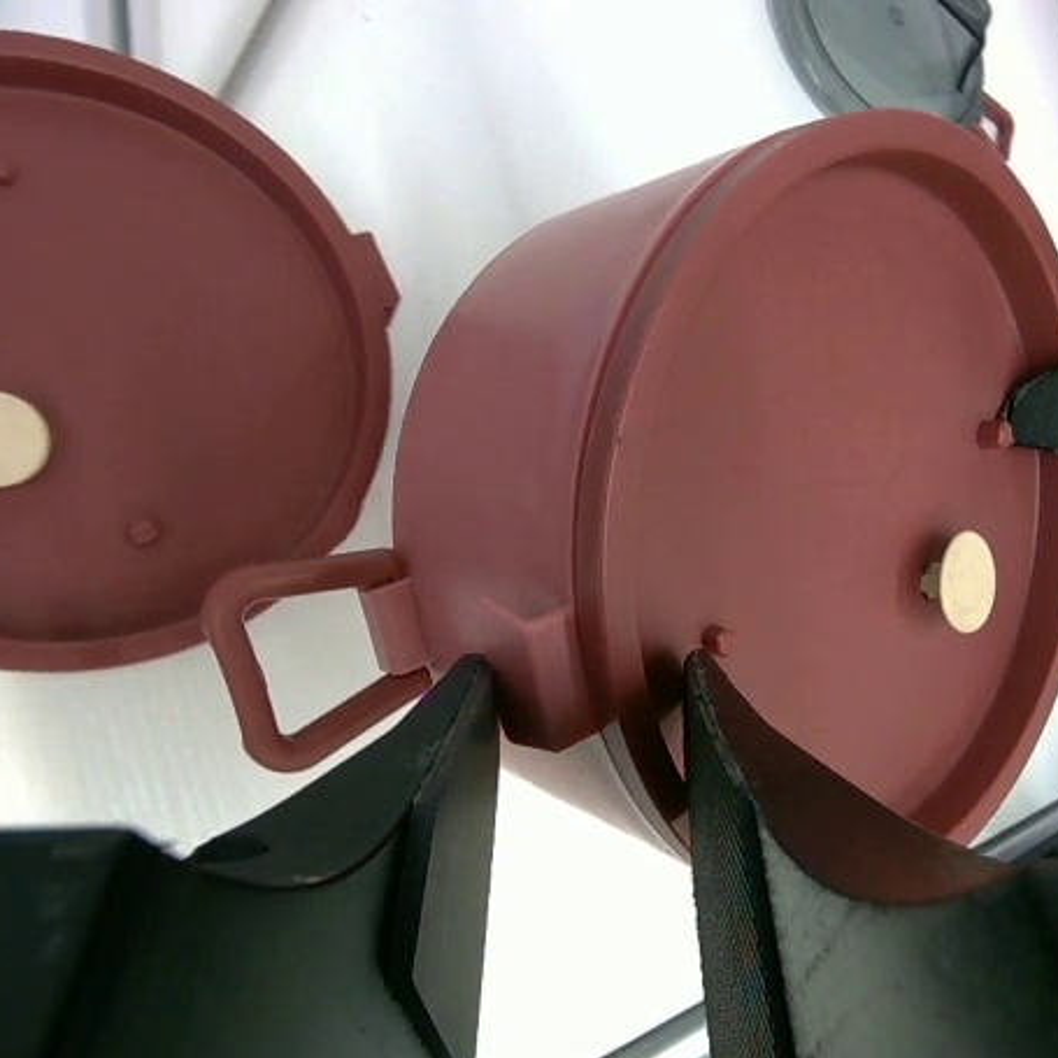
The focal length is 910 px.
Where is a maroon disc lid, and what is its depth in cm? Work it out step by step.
Location: (108, 359)
Opposite edges: (111, 54), (111, 663)
Size in pixels = 663 − 54 = 609 px
True size ≈ 14.0 cm
Distance = focal length × true size ÷ size in pixels = 910 × 14.0 ÷ 609 = 20.9 cm
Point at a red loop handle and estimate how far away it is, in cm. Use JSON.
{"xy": [247, 587], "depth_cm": 15.8}
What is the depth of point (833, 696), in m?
0.177
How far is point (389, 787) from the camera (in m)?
0.090
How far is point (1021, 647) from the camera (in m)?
0.210
